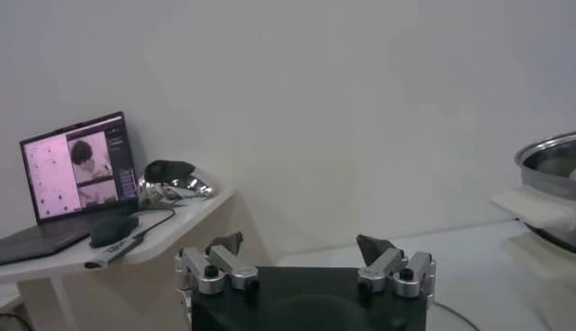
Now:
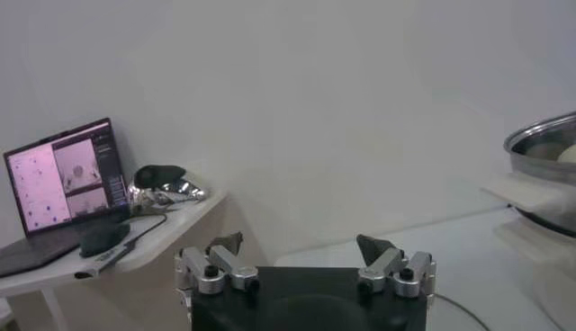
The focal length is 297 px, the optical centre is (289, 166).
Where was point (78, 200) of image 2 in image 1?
[89, 190]
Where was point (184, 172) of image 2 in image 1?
[193, 168]
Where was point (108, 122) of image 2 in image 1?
[121, 116]
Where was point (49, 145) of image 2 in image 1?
[64, 135]
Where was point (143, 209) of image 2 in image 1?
[152, 203]
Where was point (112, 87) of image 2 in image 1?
[127, 82]
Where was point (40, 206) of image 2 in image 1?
[53, 194]
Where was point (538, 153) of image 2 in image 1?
[550, 168]
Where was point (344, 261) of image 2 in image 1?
[345, 261]
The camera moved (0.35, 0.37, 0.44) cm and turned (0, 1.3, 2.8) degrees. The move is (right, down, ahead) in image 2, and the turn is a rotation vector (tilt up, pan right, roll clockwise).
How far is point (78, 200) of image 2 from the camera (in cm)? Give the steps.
In image 1: (89, 190)
Lens distortion: small
Corrected for the turn = (89, 190) rotated by (0, -1.3, -2.8) degrees = (80, 200)
Shift in x = 80 − 78 = 2 px, too small to triangulate
Depth ≈ 79.4 cm
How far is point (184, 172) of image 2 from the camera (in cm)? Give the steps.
In image 1: (193, 168)
Lens distortion: small
Corrected for the turn = (193, 168) rotated by (0, -1.3, -2.8) degrees = (186, 173)
Shift in x = 186 − 184 = 2 px, too small to triangulate
Depth ≈ 70.9 cm
